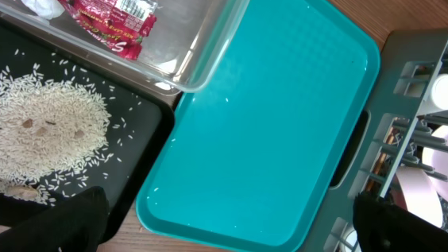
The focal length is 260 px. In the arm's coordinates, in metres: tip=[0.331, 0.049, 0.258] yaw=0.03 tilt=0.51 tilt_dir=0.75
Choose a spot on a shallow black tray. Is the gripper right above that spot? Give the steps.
Shallow black tray: at (149, 137)
Spot straight below the gripper: (152, 110)
Error right in the picture ≈ -0.006 m
Error up in the picture ≈ -0.037 m
Picture right, in the arm's axes = (cos(yaw), sin(yaw)) = (cos(0.03), sin(0.03)) = (1.000, 0.030)
Picture up, in the arm's axes = (-sin(yaw), cos(yaw)) = (-0.030, 1.000)
Move = error right × picture right + error up × picture up = -0.006 × (1.000, 0.030) + (-0.037) × (-0.030, 1.000) = (-0.005, -0.037) m
Target = tip + move = (0.331, 0.049) + (-0.005, -0.037) = (0.326, 0.012) m
Length of the move = √((-0.005)² + (-0.037)²) = 0.037 m
Lined up (within 0.02 m)? 0.037 ≥ 0.02, so no
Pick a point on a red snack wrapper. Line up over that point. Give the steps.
Red snack wrapper: at (104, 9)
Spot straight below the gripper: (152, 110)
Error right in the picture ≈ -0.051 m
Error up in the picture ≈ 0.113 m
Picture right, in the arm's axes = (cos(yaw), sin(yaw)) = (cos(0.03), sin(0.03)) = (1.000, 0.030)
Picture up, in the arm's axes = (-sin(yaw), cos(yaw)) = (-0.030, 1.000)
Move = error right × picture right + error up × picture up = -0.051 × (1.000, 0.030) + 0.113 × (-0.030, 1.000) = (-0.054, 0.111) m
Target = tip + move = (0.331, 0.049) + (-0.054, 0.111) = (0.277, 0.160) m
Length of the move = √((-0.054)² + 0.111²) = 0.123 m
Lined up before the move (within 0.02 m)? 0.123 ≥ 0.02, so no
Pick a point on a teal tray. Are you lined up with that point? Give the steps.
Teal tray: at (271, 117)
Spot straight below the gripper: (152, 110)
Error right in the picture ≈ 0.178 m
Error up in the picture ≈ -0.018 m
Picture right, in the arm's axes = (cos(yaw), sin(yaw)) = (cos(0.03), sin(0.03)) = (1.000, 0.030)
Picture up, in the arm's axes = (-sin(yaw), cos(yaw)) = (-0.030, 1.000)
Move = error right × picture right + error up × picture up = 0.178 × (1.000, 0.030) + (-0.018) × (-0.030, 1.000) = (0.179, -0.013) m
Target = tip + move = (0.331, 0.049) + (0.179, -0.013) = (0.510, 0.036) m
Length of the move = √(0.179² + (-0.013)²) = 0.179 m
Lined up (within 0.02 m)? 0.179 ≥ 0.02, so no
